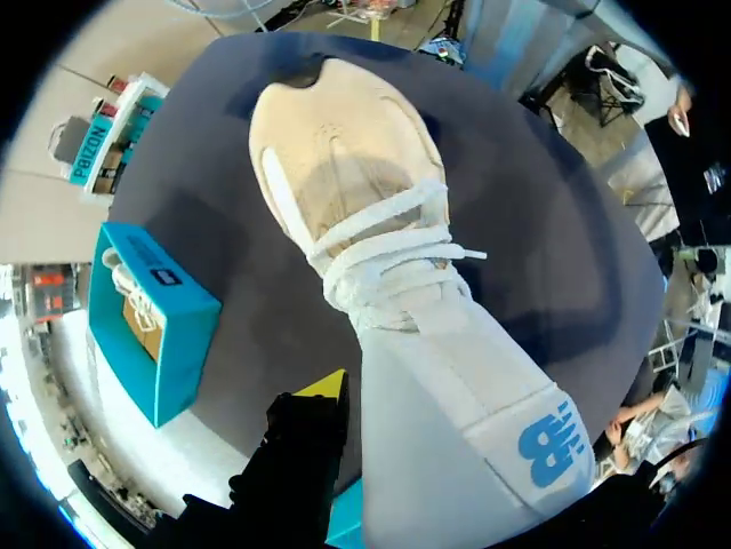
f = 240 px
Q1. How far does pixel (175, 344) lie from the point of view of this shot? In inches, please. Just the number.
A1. 11.3

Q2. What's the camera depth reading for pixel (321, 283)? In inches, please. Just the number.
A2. 14.8

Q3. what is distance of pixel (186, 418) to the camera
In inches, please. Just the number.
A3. 54.8

